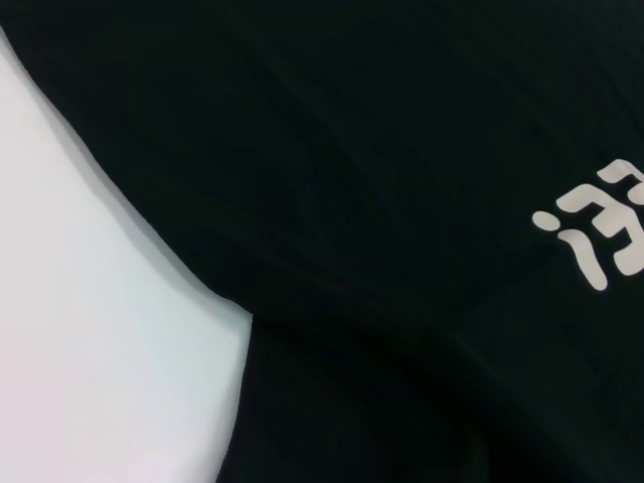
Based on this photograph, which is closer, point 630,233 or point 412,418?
point 412,418

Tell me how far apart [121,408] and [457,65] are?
0.275 metres

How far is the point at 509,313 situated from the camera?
267 mm

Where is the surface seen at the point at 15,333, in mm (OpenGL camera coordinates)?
(-102, -30, -212)

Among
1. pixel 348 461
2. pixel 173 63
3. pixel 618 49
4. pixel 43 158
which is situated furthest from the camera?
pixel 618 49

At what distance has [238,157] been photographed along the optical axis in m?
0.282

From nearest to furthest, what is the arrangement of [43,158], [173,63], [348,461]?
[348,461], [43,158], [173,63]

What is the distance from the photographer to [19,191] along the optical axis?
246 mm

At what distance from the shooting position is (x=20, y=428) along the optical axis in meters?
0.194

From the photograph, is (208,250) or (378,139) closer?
(208,250)

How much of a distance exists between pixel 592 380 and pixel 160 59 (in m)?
0.248

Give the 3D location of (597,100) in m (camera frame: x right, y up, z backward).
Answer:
(0.175, 0.091, -0.385)

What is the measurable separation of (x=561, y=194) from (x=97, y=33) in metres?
0.250

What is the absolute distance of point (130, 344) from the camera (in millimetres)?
219

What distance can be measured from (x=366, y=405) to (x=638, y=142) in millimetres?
253

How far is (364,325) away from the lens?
24.2 cm

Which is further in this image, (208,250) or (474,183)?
(474,183)

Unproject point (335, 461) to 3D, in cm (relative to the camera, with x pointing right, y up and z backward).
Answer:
(0.7, -7.4, -21.2)

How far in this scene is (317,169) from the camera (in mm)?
290

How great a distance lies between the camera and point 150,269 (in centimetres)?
23.9

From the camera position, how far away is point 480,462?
0.227 metres

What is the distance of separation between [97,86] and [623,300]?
0.867 feet
